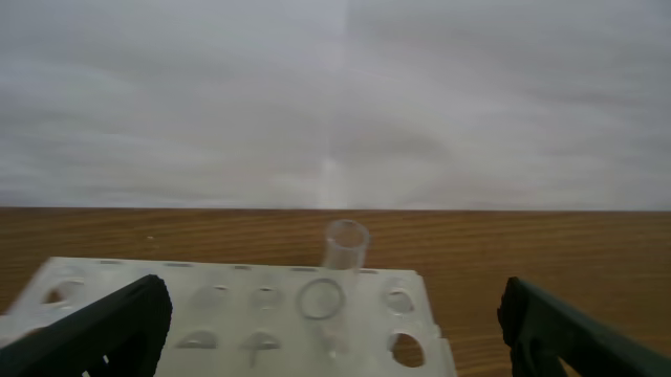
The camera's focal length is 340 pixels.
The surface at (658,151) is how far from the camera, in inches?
Approx. 13.7 in
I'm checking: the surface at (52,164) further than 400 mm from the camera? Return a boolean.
False
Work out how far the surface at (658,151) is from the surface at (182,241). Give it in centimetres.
Approx. 47.3 cm
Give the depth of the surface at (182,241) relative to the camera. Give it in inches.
Approx. 11.7 in
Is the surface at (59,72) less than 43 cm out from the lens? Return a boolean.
True
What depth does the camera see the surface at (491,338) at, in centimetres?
Approx. 25.6 cm
